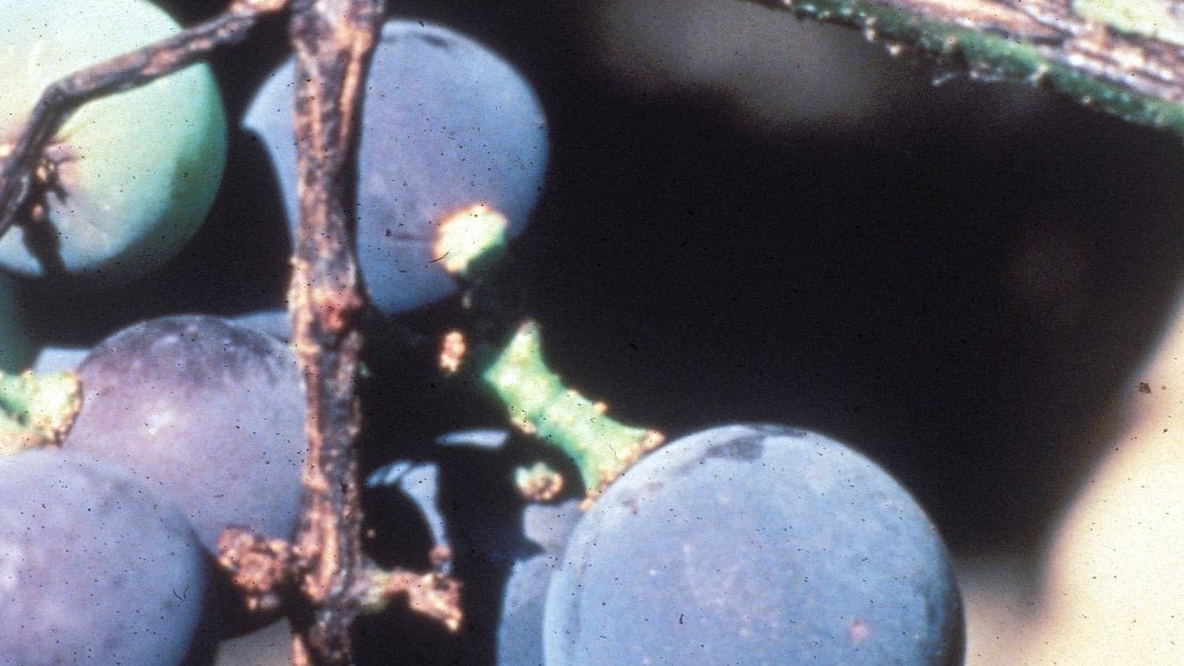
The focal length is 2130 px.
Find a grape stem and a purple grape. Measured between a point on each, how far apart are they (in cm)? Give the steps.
Grape stem: pixel (330, 491), depth ≈ 8.0 cm
Purple grape: pixel (754, 631), depth ≈ 8.3 cm
Difference across the image ≈ 1.7 cm
Depth difference = 8.3 − 8.0 = 0.3 cm
Distance = √(difference across the image² + depth difference²) = √(1.7² + 0.3²) = 1.7 cm
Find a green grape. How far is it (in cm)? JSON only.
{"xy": [95, 152], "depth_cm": 9.1}
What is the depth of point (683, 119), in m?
0.121
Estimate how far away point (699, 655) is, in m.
0.083
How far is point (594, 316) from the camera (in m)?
0.117
